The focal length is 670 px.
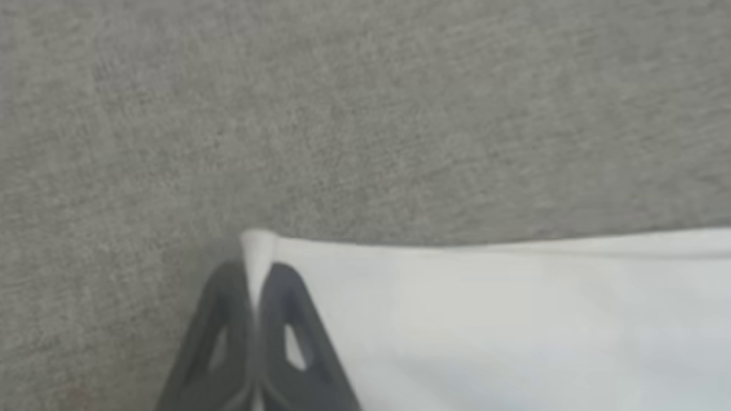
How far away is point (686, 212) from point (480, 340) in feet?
0.169

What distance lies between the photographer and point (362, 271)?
11.9 cm

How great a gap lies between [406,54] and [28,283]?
0.082 meters

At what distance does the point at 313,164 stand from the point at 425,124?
23mm

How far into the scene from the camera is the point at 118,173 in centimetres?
11.7

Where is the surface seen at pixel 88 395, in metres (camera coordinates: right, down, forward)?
(-0.046, 0.032, 0.106)

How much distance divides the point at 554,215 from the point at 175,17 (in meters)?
0.081

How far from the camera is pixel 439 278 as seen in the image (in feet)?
0.394

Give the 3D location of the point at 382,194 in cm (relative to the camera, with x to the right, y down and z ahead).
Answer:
(0.3, -0.2, 12.6)

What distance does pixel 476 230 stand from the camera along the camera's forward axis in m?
0.128

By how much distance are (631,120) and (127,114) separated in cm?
9.8

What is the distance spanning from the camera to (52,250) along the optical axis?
0.111 metres

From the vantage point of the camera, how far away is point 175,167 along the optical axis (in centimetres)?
11.9

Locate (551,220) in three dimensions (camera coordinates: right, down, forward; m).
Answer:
(0.034, 0.003, 0.132)

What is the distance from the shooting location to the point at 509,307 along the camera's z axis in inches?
4.75

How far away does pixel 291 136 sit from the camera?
0.125 metres

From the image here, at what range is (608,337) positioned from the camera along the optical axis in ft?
0.402

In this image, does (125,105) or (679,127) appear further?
(679,127)

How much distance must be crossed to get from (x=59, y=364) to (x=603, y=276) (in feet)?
0.316
